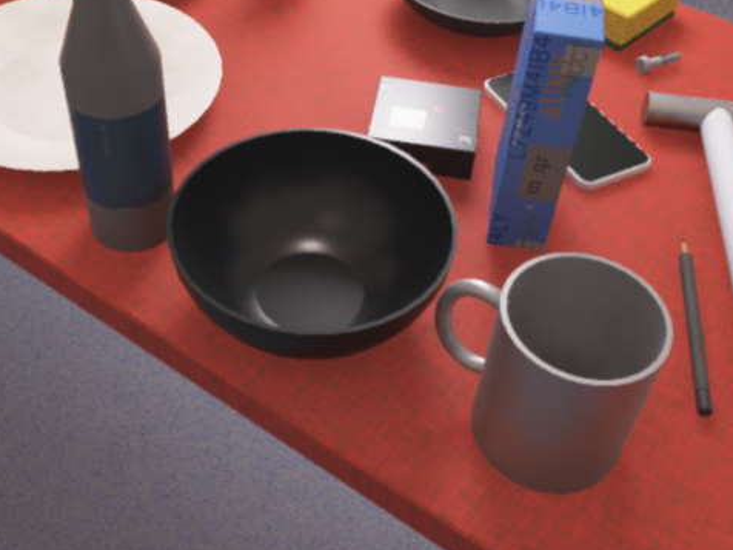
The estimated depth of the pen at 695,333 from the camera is 24 inches.
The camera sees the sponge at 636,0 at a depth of 33 inches.
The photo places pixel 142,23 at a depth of 21 inches.
